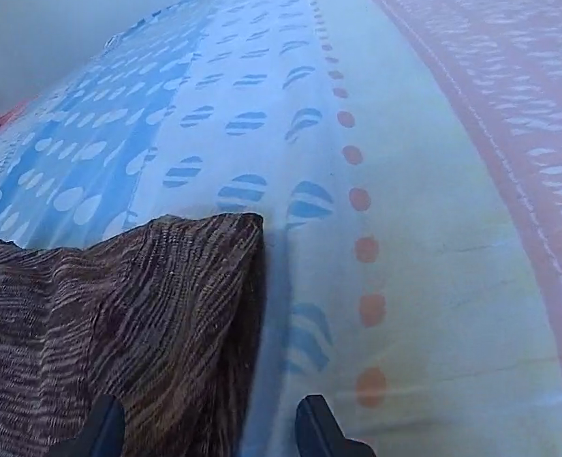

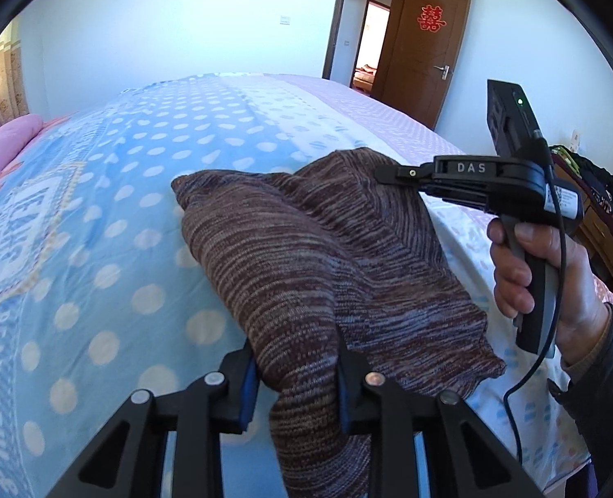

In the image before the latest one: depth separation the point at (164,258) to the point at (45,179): 25.8 centimetres.
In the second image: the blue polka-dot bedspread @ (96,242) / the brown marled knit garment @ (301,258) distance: 23.1 centimetres.
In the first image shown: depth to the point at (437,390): 11.9 centimetres.
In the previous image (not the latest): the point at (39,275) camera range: 19.8 centimetres.
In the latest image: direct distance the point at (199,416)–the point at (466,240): 34.4 centimetres.
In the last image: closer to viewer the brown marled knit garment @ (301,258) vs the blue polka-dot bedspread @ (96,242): The brown marled knit garment.
